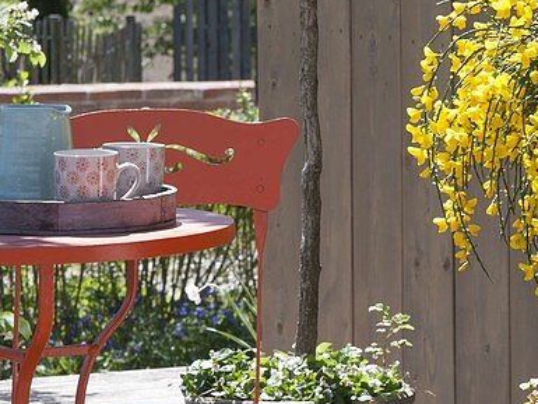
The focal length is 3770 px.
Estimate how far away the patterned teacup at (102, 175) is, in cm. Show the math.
Endpoints: (53, 176), (140, 174)
Physical span ≈ 14.0 cm
Span in the image = √((140 - 53)² + (176 - 174)²) = 87 px
Distance = focal length · physical span / span in the image = 3770 · 14.0 / 87 = 606.7 cm
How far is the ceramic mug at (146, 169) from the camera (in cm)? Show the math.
Endpoints: (102, 148), (165, 148)
Physical span ≈ 10.6 cm
Span in the image = 165 - 102 = 63 px
Distance = focal length · physical span / span in the image = 3770 · 10.6 / 63 = 634.3 cm
